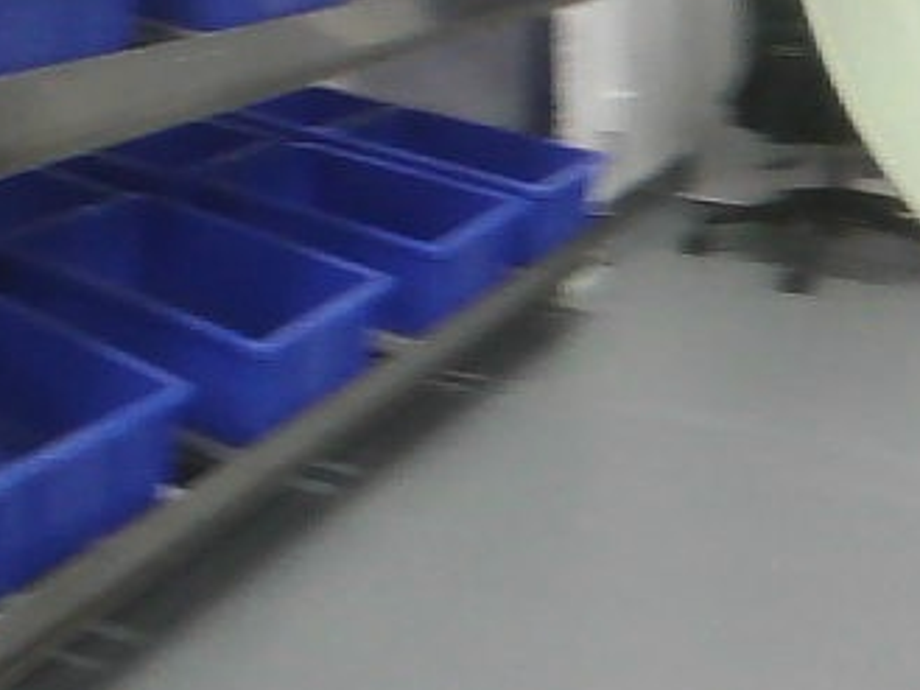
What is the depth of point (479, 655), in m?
1.770
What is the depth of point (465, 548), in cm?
204.6
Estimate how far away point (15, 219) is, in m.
2.385
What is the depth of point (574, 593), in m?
1.922
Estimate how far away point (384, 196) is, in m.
2.612
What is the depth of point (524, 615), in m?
1.861
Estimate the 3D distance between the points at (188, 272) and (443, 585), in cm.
69.8
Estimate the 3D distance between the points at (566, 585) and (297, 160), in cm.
114.5
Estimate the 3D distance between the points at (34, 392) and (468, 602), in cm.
65.4
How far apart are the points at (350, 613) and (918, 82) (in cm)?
170.2
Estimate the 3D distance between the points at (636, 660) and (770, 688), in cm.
17.0
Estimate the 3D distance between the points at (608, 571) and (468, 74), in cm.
152.5
